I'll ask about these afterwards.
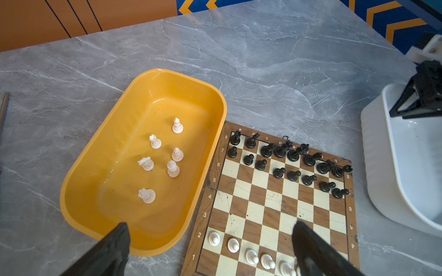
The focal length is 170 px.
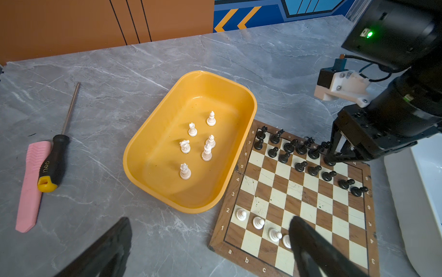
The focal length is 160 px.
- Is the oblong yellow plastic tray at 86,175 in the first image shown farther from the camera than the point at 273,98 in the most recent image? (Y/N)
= N
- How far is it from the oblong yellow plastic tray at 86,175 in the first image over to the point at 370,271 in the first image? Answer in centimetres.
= 43.1
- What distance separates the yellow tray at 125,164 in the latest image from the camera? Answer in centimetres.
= 23.2
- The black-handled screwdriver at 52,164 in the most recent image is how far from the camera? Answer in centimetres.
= 25.8
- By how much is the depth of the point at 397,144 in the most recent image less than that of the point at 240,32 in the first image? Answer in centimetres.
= 25.3
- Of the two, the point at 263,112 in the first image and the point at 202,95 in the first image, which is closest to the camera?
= point at 202,95 in the first image
